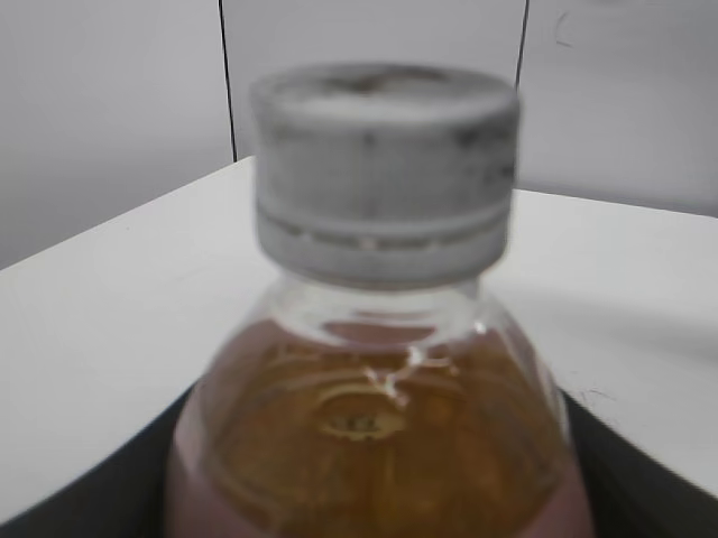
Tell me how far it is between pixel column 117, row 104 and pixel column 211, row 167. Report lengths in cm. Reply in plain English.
roughly 16 cm
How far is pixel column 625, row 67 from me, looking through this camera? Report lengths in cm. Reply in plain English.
Its depth is about 56 cm.
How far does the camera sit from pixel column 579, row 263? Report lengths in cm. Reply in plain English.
Pixel column 579, row 263 sits about 47 cm away.
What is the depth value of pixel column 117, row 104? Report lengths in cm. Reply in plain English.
Maybe 61 cm.
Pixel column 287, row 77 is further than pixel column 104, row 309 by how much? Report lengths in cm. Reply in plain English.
I'd say 28 cm.
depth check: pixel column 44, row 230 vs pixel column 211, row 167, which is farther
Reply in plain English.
The more distant is pixel column 211, row 167.
